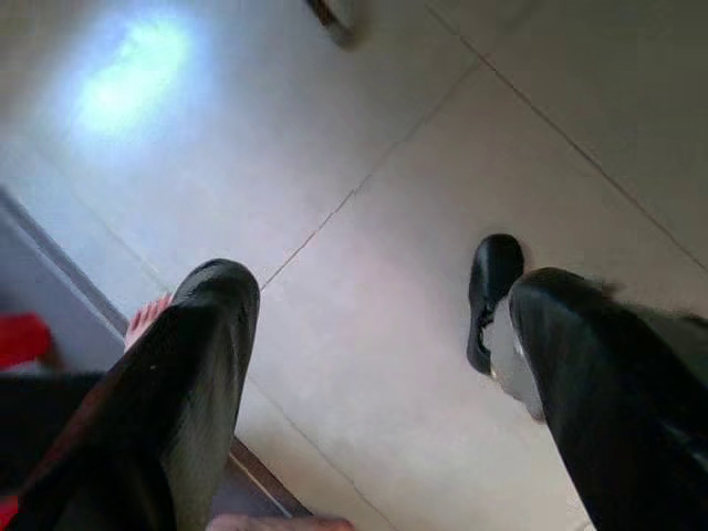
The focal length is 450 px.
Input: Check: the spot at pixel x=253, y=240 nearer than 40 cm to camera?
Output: No.
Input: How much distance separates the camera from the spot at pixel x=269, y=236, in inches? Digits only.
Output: 27.9
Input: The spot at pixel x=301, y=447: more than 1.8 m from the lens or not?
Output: No.
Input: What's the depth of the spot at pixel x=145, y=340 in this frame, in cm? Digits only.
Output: 6.9
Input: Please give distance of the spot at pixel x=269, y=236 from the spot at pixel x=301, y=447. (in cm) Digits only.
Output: 34.2
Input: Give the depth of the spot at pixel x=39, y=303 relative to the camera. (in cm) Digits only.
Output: 81.7
